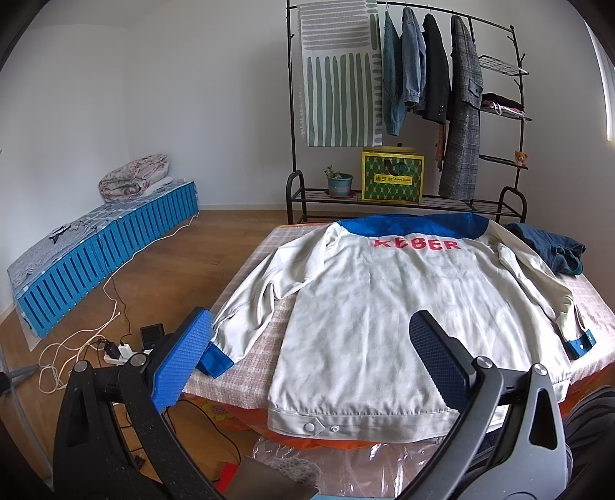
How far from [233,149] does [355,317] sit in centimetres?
167.8

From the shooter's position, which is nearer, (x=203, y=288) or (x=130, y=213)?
(x=203, y=288)

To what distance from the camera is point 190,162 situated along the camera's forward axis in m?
1.810

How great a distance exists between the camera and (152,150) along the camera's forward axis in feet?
6.015

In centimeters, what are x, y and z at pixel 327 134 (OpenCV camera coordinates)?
(11.0, -58.1, 117.4)

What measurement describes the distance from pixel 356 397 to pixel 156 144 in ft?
8.002

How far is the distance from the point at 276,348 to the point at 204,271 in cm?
94.0

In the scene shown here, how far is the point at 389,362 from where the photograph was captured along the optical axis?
306mm

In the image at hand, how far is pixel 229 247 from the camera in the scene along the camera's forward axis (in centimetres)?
139.4

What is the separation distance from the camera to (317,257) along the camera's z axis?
577 millimetres

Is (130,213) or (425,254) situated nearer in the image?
(425,254)

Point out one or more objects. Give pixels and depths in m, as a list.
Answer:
- jacket (384, 308): 0.417 m
- table (269, 331): 0.412 m

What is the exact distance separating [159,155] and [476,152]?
2.435 metres

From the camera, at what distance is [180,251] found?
1382mm

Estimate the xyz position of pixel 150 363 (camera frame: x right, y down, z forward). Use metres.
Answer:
(-0.060, 0.046, 0.068)

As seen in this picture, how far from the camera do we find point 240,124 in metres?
1.588

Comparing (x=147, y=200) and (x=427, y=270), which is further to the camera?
(x=147, y=200)

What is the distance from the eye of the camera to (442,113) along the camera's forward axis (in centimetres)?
82.6
